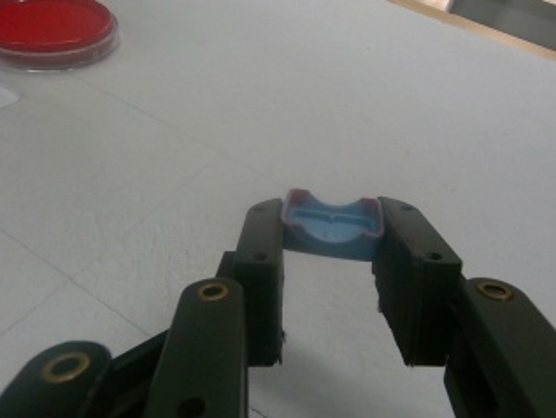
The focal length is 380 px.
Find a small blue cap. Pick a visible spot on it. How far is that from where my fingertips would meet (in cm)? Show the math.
Where the fingertips would meet: at (325, 230), depth ≈ 11.2 cm
Small blue cap: at (332, 225), depth ≈ 8.3 cm
Ahead = object depth - fingertip depth = 8.3 - 11.2 = -2.9 cm
Right of the fingertips ≈ -0.1 cm
Down from the fingertips ≈ -0.3 cm
Straight-line distance = √(ahead² + right² + down²) = √((-2.9)² + (-0.1)² + (-0.3)²) = 2.9 cm
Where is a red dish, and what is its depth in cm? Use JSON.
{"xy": [42, 28], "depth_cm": 22.6}
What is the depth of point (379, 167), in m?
0.21
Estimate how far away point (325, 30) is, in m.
0.32
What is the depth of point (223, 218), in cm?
17.0
